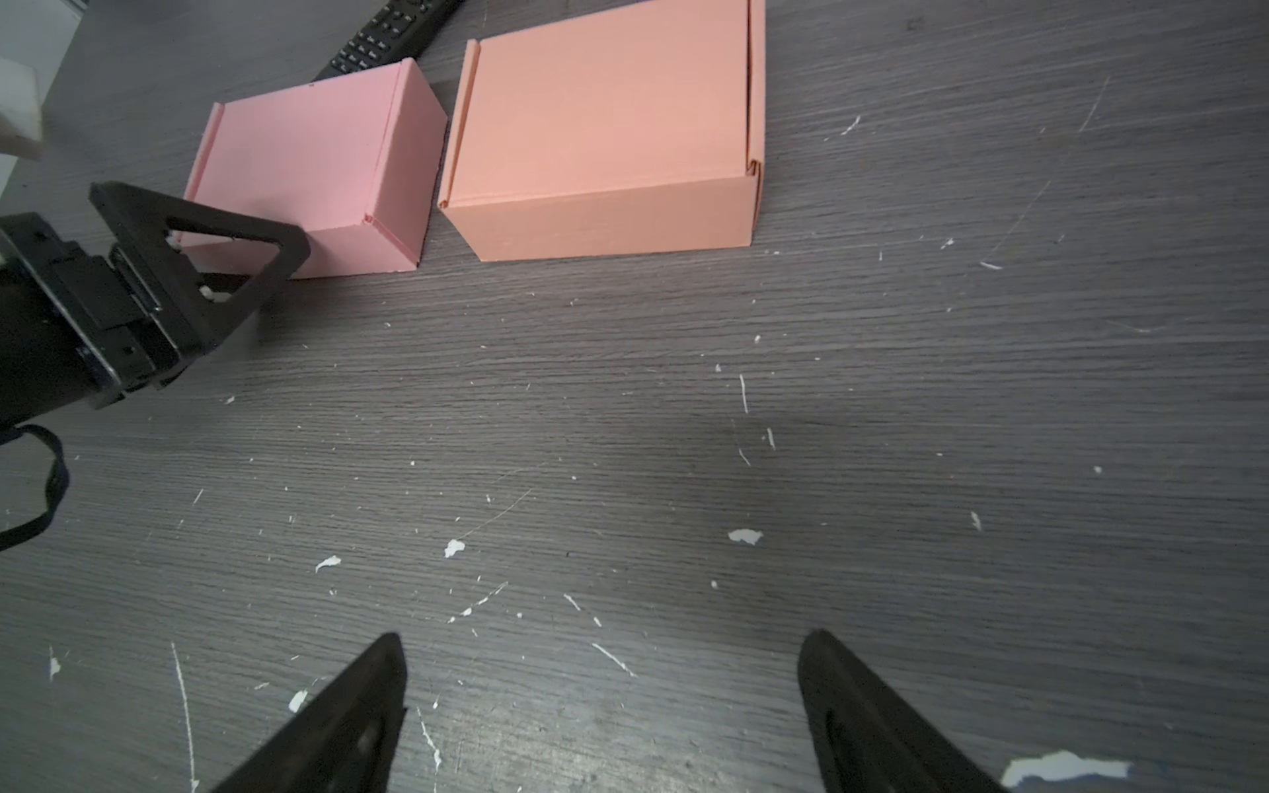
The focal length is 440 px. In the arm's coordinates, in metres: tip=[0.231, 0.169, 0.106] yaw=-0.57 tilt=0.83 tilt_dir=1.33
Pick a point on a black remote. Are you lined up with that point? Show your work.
Black remote: at (403, 26)
Where the gripper would land, going straight down: (679, 602)
Offset right in the image ≈ -0.167 m
Offset up in the image ≈ 0.343 m
Image right, in the arm's axes = (cos(yaw), sin(yaw)) = (cos(-0.57), sin(-0.57)) = (0.842, -0.540)
Image up, in the arm's axes = (-sin(yaw), cos(yaw)) = (0.540, 0.842)
Move = offset right × image right + offset up × image up = -0.167 × (0.842, -0.540) + 0.343 × (0.540, 0.842) = (0.045, 0.379) m
New position = tip + move = (0.231, 0.169) + (0.045, 0.379) = (0.276, 0.548) m
Length of the move = √(0.045² + 0.379²) = 0.382 m
Lined up (within 0.02 m)? 0.382 ≥ 0.02, so no
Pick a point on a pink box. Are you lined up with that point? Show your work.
Pink box: at (319, 155)
Where the gripper would land, going straight down: (679, 602)
Offset right in the image ≈ -0.188 m
Offset up in the image ≈ 0.224 m
Image right, in the arm's axes = (cos(yaw), sin(yaw)) = (cos(-0.57), sin(-0.57)) = (0.842, -0.540)
Image up, in the arm's axes = (-sin(yaw), cos(yaw)) = (0.540, 0.842)
Move = offset right × image right + offset up × image up = -0.188 × (0.842, -0.540) + 0.224 × (0.540, 0.842) = (-0.037, 0.290) m
New position = tip + move = (0.231, 0.169) + (-0.037, 0.290) = (0.194, 0.459) m
Length of the move = √((-0.037)² + 0.290²) = 0.292 m
Lined up (within 0.02 m)? 0.292 ≥ 0.02, so no
